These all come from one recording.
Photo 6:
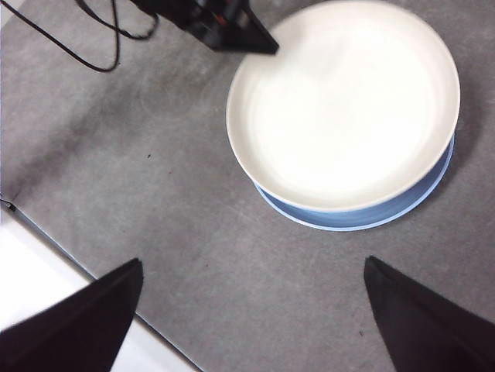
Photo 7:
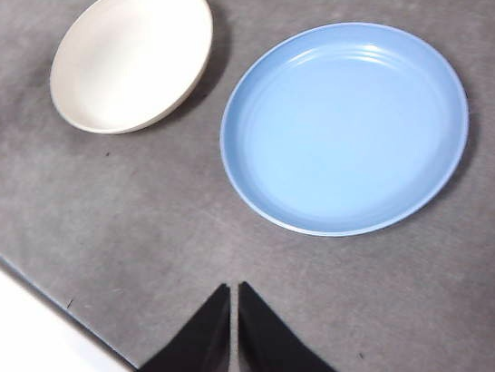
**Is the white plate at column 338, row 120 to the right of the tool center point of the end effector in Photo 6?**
yes

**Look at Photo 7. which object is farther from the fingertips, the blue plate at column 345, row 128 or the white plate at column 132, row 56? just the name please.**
the white plate

